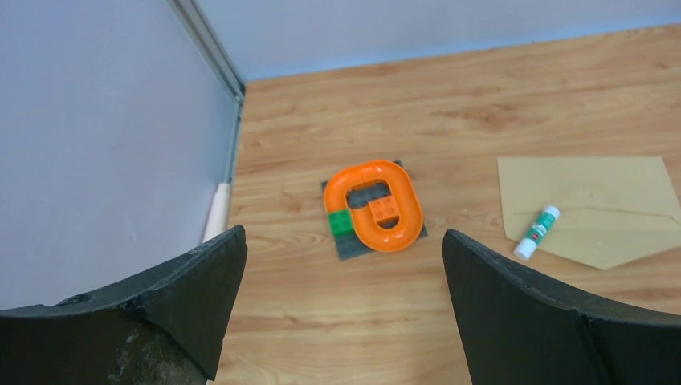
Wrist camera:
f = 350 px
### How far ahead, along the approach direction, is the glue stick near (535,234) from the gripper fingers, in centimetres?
16.1 centimetres.

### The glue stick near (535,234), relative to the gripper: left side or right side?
Going by the photo, right.

